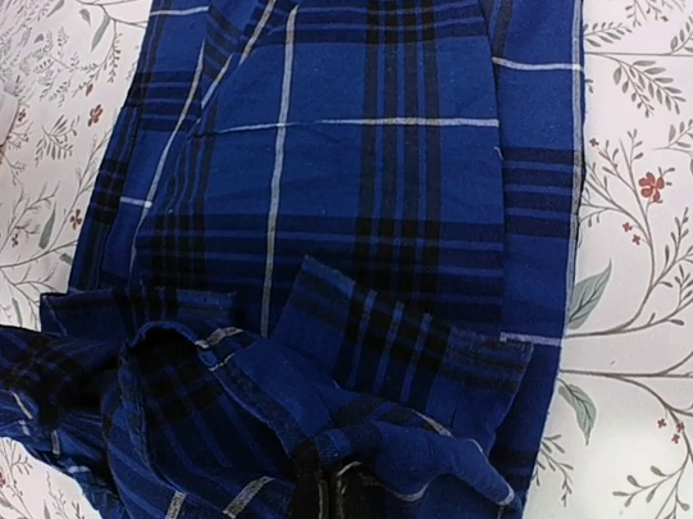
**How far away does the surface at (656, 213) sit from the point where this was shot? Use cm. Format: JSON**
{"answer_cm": 15.5}

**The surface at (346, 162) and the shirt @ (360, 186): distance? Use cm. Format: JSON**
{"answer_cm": 1.2}

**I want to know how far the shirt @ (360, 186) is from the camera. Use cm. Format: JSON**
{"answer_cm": 17.8}

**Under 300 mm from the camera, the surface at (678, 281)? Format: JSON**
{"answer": true}

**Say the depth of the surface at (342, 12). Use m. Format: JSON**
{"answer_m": 0.189}

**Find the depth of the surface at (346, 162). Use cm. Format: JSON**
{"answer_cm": 18.0}

